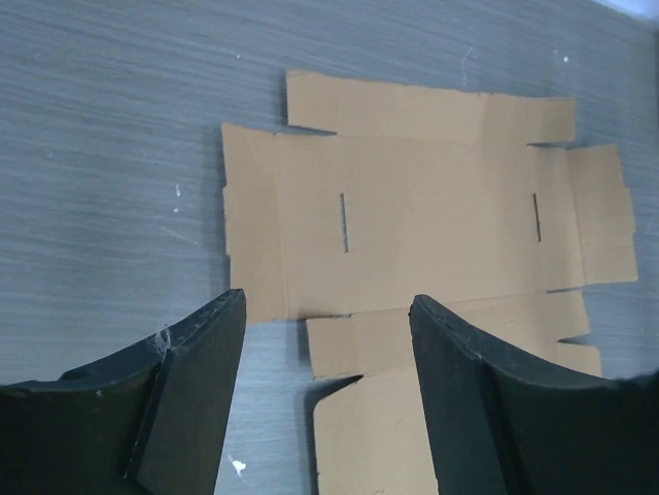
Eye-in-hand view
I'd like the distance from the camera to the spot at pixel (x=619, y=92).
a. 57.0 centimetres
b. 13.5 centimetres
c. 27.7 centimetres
a.
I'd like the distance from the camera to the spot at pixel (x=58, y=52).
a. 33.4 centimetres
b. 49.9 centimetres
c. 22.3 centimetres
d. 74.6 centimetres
a.
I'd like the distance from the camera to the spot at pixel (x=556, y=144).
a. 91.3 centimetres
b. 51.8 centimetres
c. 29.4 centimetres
b.
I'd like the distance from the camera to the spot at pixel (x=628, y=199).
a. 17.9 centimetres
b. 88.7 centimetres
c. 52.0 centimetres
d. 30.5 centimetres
c.
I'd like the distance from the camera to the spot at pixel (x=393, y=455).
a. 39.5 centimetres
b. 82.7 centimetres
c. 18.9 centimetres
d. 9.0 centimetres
a.
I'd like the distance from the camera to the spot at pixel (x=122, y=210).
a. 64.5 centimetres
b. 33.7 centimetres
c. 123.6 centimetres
b.
